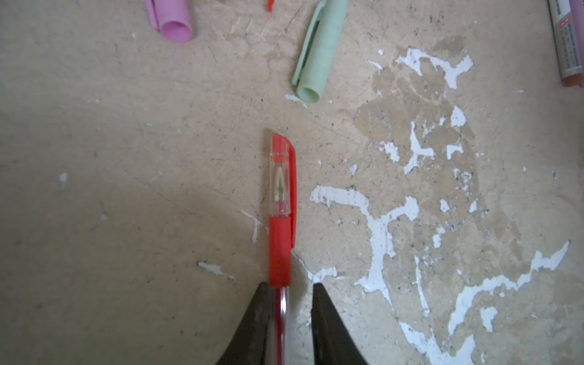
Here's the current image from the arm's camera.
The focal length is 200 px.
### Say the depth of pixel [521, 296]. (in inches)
5.8

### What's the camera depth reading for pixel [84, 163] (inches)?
3.2

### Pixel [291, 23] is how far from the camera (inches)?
4.4

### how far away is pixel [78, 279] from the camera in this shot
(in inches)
3.1

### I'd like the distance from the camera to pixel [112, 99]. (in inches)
3.4

